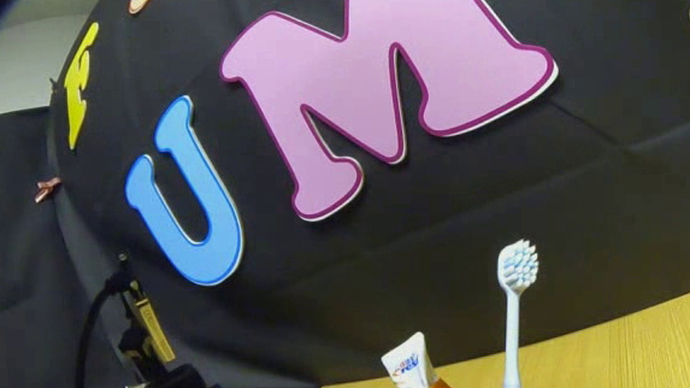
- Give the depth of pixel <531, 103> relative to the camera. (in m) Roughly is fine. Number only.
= 0.33
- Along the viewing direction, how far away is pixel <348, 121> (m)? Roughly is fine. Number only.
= 0.44
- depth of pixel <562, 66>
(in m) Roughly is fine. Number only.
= 0.30
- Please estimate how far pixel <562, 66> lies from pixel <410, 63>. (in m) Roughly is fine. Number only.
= 0.16
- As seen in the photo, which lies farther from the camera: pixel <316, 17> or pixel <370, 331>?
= pixel <370, 331>
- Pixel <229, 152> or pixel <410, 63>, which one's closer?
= pixel <410, 63>
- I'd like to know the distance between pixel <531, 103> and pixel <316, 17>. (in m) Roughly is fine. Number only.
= 0.29
